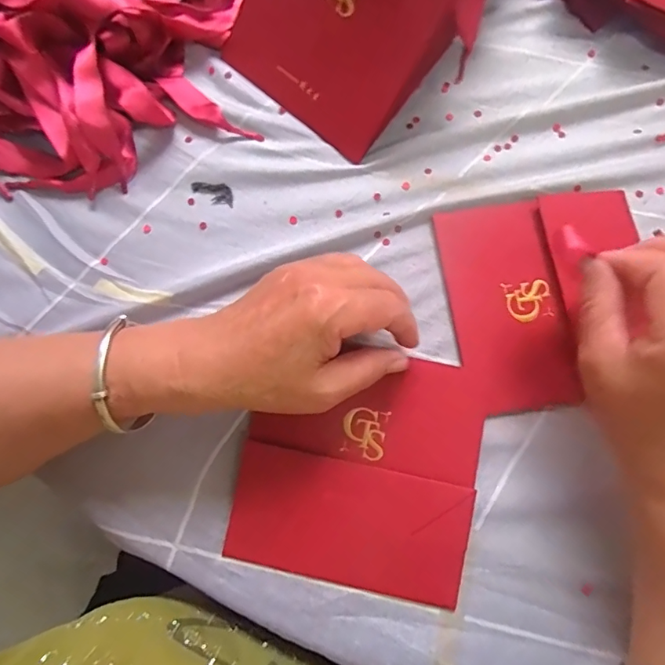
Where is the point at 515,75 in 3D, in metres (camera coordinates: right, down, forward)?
(0.140, -0.196, 0.370)

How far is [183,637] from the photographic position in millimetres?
270

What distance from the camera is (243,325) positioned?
0.243 meters

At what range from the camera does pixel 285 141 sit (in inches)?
14.08

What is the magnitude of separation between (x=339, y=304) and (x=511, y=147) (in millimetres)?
214

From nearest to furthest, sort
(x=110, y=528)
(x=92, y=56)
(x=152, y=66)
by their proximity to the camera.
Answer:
(x=110, y=528), (x=92, y=56), (x=152, y=66)

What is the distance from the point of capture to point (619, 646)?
0.894 ft

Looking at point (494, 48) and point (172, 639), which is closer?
point (172, 639)

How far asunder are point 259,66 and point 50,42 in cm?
14.4

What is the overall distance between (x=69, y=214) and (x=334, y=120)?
0.660ft

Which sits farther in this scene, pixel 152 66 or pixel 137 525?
pixel 152 66

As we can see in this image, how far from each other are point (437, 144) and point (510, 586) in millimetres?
295

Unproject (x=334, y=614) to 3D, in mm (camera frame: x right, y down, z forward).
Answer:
(1, 163, 280)

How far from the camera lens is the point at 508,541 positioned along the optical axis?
0.949ft

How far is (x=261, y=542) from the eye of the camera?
28.9cm

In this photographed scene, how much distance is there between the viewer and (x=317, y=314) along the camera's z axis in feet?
0.760

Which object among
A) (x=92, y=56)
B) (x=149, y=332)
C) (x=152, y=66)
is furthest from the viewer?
(x=152, y=66)

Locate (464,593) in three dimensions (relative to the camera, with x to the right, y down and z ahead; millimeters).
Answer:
(77, 152, 283)

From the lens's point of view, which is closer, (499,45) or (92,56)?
(92,56)

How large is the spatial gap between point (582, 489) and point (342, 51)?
1.062ft

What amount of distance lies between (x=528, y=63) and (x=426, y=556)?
36.3cm

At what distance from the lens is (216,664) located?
26.7cm

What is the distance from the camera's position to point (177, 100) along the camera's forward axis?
0.348 metres
